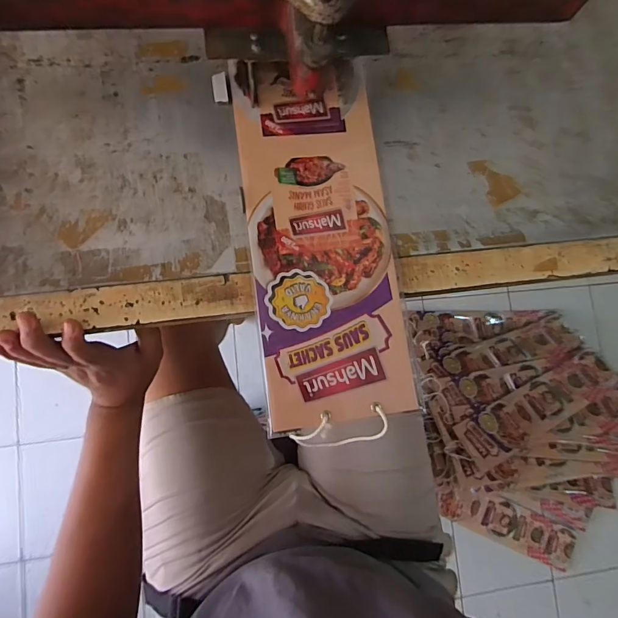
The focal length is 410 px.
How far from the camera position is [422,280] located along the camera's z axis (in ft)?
1.262

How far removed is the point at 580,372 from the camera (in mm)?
1254

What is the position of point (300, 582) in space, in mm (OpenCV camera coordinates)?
(-7, 246, 368)

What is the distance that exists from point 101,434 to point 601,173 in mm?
594

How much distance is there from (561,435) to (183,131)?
1256 mm

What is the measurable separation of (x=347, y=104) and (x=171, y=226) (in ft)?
0.659

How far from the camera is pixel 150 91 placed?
0.364 metres

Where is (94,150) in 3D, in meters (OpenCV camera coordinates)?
(-0.184, -0.136, 0.352)

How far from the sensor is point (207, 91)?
0.369 metres

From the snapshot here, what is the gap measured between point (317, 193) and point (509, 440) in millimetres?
982

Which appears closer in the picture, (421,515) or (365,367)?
(365,367)

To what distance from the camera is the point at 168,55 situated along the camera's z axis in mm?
369

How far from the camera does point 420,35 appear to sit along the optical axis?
1.367ft

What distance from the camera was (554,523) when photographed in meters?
1.338

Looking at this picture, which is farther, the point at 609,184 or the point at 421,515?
the point at 421,515

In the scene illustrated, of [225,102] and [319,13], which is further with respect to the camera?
[225,102]

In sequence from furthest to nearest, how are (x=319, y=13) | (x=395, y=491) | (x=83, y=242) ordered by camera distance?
(x=395, y=491) > (x=83, y=242) > (x=319, y=13)

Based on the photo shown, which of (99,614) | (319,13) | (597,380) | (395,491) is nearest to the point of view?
(319,13)

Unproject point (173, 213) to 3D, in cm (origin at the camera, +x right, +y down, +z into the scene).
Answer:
(-11.7, -8.3, 35.5)

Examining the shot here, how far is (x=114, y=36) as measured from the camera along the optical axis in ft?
1.199

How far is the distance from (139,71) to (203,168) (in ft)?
0.340

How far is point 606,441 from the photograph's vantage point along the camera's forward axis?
47.05 inches

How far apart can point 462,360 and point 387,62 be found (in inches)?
38.63
